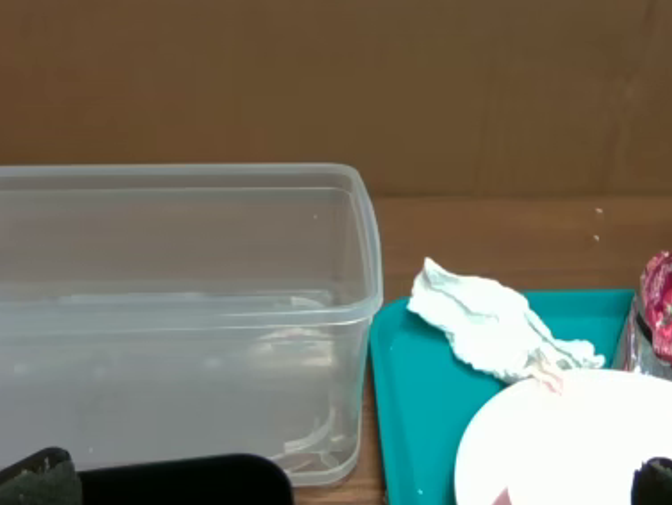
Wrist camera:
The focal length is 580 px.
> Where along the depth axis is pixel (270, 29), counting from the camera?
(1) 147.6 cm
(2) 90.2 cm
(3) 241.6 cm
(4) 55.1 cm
(4) 55.1 cm
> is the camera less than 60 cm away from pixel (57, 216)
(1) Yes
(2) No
(1) Yes
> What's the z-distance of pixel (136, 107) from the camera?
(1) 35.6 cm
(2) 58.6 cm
(2) 58.6 cm
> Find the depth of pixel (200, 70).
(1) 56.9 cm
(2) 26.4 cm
(1) 56.9 cm
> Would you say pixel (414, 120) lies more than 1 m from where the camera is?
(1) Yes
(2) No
(2) No
